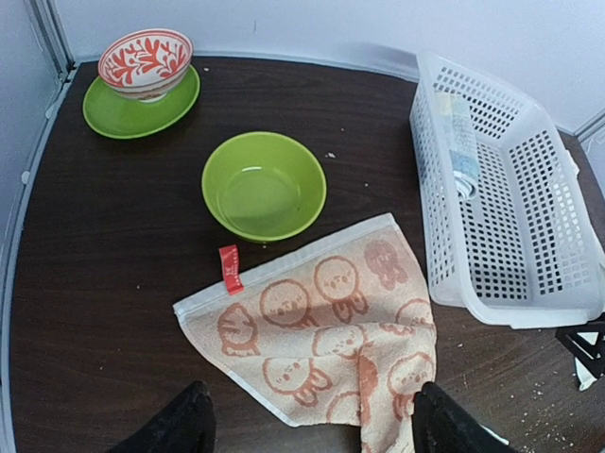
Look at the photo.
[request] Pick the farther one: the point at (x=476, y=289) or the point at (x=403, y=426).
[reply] The point at (x=476, y=289)
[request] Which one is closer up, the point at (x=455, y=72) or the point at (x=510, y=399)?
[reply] The point at (x=510, y=399)
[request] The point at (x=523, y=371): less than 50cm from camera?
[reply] Yes
